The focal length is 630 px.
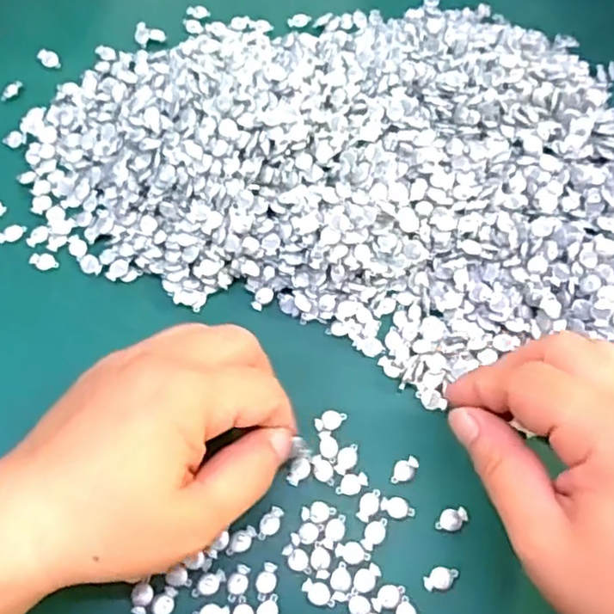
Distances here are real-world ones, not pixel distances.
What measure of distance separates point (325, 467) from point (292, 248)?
103mm

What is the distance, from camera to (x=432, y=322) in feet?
0.991

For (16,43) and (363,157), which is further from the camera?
(16,43)

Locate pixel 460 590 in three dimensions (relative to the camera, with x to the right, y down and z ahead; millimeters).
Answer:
(63, 116, 258)

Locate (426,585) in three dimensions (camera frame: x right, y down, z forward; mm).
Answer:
(49, 114, 259)

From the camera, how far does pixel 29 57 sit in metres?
0.366

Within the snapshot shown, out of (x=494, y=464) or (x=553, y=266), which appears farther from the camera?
(x=553, y=266)

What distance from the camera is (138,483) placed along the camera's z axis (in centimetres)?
19.9

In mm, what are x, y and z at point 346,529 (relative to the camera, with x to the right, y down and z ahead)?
(17, 94, 266)

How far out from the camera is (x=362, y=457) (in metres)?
0.279

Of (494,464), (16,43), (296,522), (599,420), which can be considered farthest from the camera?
(16,43)

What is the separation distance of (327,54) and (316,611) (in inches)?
10.88

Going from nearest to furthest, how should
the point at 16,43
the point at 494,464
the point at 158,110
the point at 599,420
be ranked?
the point at 599,420 → the point at 494,464 → the point at 158,110 → the point at 16,43

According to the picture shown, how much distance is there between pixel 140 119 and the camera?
0.324 metres

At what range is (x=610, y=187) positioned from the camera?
0.299 metres

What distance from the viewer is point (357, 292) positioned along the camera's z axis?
12.04 inches

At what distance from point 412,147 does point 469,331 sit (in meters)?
0.094

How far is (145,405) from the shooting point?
0.205 meters

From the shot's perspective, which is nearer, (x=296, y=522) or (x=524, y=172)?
(x=296, y=522)

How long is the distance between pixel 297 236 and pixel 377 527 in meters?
0.136

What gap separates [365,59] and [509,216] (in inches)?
4.60

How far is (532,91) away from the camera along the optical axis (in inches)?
12.95

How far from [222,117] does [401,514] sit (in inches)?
7.97
